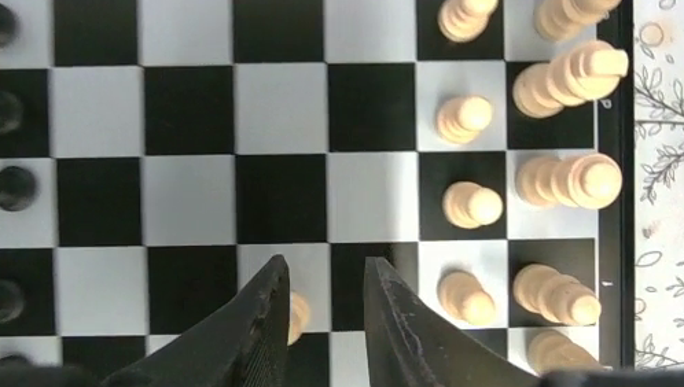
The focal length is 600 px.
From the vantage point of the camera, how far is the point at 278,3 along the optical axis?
208 mm

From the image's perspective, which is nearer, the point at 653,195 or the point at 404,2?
the point at 404,2

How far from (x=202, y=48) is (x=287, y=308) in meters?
0.111

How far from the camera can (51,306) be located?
207 millimetres

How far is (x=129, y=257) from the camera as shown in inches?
8.16

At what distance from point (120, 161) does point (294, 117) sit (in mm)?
63

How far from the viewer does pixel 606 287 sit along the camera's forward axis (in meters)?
0.213

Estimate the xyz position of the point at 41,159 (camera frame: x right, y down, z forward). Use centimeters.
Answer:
(-10.5, -1.2, 20.6)

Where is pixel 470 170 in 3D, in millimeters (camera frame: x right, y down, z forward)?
(45, -8, 211)

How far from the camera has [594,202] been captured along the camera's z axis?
16.7 centimetres

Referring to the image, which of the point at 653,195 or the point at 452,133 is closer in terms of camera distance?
the point at 452,133

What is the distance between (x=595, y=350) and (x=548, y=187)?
0.066 meters

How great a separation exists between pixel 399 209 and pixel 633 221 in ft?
0.279

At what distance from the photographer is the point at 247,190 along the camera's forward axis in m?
0.208

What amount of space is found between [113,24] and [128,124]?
35mm

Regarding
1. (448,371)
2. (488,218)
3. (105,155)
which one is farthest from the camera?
(105,155)

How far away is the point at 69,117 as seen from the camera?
0.206 metres

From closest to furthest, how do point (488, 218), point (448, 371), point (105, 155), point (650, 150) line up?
1. point (448, 371)
2. point (488, 218)
3. point (105, 155)
4. point (650, 150)

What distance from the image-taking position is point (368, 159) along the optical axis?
20.9 cm

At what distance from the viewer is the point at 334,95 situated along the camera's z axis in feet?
0.685

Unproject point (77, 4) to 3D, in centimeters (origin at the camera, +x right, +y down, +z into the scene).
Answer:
(-9.3, -6.6, 20.5)

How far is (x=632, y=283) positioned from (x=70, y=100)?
210 mm

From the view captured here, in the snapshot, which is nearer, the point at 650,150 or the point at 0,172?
the point at 0,172
